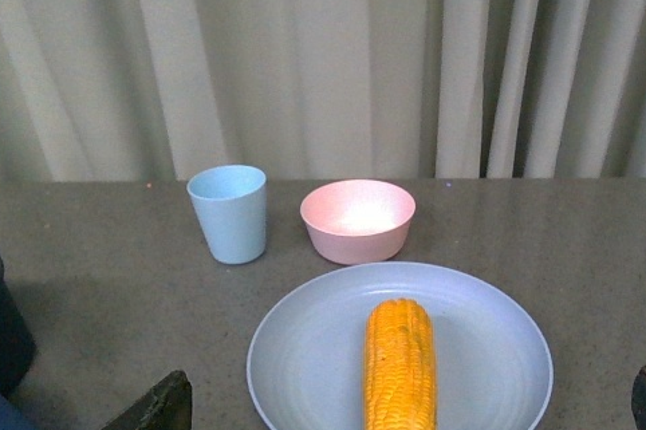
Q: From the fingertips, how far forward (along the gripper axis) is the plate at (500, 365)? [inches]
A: The axial distance from the jaws to the plate at (500, 365) is 9.6 inches.
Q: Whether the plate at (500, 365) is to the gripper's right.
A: yes
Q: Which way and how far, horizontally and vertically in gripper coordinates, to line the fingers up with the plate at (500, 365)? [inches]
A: To line the gripper up with the plate at (500, 365) in its own frame, it should move 3.8 inches right and 8.1 inches down.
